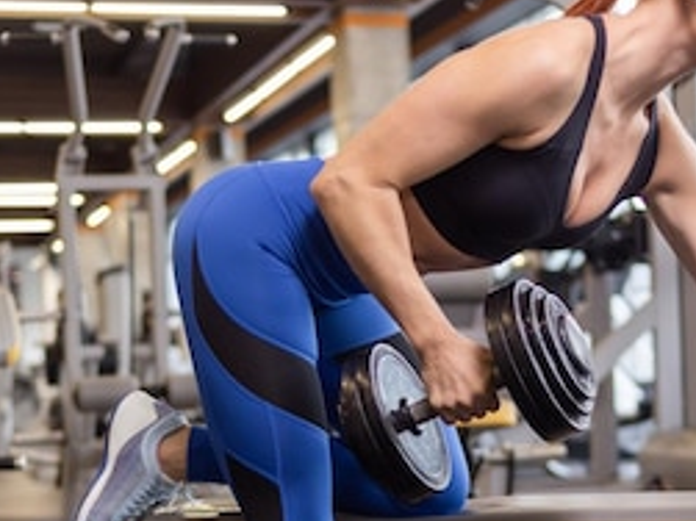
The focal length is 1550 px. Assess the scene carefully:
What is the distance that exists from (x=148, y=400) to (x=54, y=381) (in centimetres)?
737

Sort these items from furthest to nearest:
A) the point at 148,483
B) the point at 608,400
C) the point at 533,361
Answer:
the point at 608,400 > the point at 148,483 > the point at 533,361

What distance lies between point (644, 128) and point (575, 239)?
0.16 meters

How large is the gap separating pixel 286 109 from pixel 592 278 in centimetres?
1079

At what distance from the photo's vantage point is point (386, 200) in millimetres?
1741

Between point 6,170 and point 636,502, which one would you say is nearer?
point 636,502

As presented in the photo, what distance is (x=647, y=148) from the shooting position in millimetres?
1950

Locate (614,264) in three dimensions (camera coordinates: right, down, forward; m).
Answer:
(1.11, 0.02, 6.47)

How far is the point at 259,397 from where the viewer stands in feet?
5.90

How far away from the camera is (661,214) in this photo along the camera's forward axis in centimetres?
202

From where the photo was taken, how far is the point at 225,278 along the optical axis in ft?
6.06

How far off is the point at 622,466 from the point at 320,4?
3.99 m

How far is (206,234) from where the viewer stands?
1.88 metres

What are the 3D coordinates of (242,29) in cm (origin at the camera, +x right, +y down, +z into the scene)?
(-87, -191, 1308)

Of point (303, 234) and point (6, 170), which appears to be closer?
point (303, 234)

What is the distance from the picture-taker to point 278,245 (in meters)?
1.86

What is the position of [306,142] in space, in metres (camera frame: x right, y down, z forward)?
(-0.48, -1.34, 17.96)

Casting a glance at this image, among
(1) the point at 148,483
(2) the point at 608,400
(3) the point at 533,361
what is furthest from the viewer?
(2) the point at 608,400

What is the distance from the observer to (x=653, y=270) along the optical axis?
5.69 meters

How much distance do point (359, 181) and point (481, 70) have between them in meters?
0.18

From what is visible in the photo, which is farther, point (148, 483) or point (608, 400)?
point (608, 400)

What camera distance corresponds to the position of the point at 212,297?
1852 mm

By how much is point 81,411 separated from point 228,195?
4066mm
